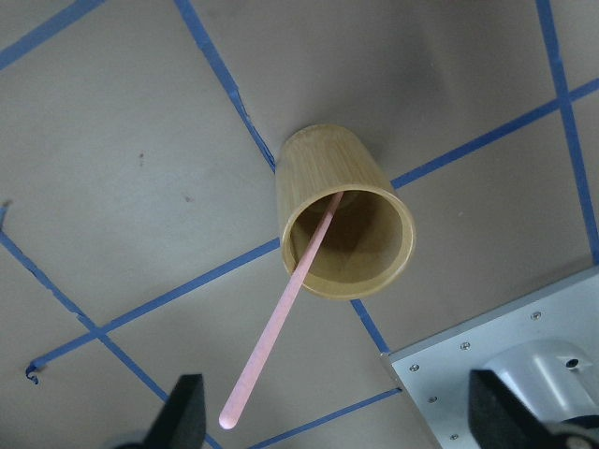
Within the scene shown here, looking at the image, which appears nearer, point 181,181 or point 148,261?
point 181,181

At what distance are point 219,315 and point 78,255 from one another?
133 millimetres

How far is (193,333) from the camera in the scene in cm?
41.8

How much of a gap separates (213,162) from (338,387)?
312 millimetres

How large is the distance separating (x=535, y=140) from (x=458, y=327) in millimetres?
209

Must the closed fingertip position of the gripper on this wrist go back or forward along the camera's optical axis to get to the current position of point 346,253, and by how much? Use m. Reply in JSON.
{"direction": "forward", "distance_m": 0.103}

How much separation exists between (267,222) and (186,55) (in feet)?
0.461

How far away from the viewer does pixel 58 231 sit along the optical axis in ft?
1.107

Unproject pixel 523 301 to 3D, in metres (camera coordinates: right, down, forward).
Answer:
(0.222, 0.081, 0.438)

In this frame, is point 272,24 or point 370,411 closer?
point 272,24

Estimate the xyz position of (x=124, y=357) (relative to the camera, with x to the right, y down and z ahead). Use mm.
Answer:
(-178, 134, 424)

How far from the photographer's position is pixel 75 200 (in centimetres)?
32.4

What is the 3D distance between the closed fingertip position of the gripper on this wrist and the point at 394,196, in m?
0.096

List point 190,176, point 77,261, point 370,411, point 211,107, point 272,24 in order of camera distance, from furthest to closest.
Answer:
point 370,411, point 77,261, point 190,176, point 211,107, point 272,24

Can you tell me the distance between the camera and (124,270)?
0.366 m

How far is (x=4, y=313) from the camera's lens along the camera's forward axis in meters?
0.375

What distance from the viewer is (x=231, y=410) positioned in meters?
0.178

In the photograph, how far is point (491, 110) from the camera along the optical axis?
0.328 m

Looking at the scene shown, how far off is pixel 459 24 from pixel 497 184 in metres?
0.140

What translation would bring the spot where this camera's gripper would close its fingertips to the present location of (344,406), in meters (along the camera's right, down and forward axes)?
(0.037, 0.162, 0.360)

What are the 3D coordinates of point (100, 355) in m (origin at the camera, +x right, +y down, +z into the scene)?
(-0.198, 0.131, 0.419)

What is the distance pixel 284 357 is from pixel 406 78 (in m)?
0.302

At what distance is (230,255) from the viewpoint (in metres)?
0.372

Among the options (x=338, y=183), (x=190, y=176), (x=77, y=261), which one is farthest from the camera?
(x=77, y=261)

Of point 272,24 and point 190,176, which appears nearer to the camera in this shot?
point 272,24

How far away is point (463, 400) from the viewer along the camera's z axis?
51.0cm

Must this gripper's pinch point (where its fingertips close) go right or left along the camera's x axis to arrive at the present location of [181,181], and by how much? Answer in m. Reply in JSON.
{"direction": "left", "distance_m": 0.104}
